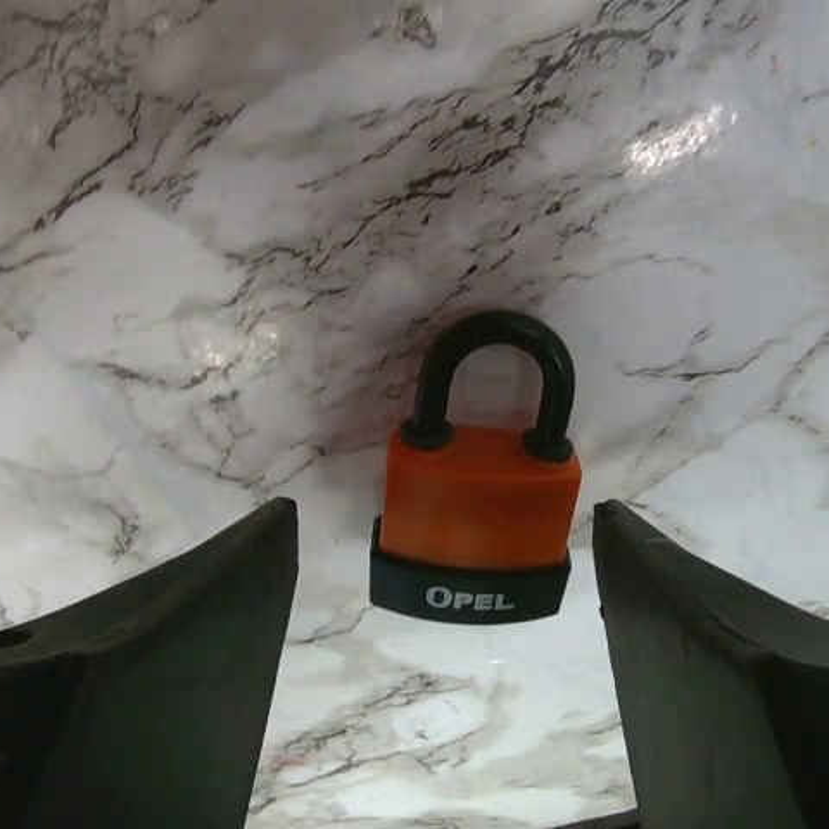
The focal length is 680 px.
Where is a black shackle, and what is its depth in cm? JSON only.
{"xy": [425, 432], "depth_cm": 14.4}
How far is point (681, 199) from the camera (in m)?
0.126
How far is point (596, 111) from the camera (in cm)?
11.6
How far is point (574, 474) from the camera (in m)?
0.144
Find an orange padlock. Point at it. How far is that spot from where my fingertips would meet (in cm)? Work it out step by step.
Where the fingertips would meet: pixel (445, 508), depth ≈ 14.9 cm
Orange padlock: pixel (472, 531), depth ≈ 14.2 cm
Ahead = object depth - fingertip depth = 14.2 - 14.9 = -0.7 cm
Right of the fingertips ≈ 0.6 cm
Down from the fingertips ≈ 0.4 cm
Distance = √(ahead² + right² + down²) = √((-0.7)² + 0.6² + 0.4²) = 1.0 cm
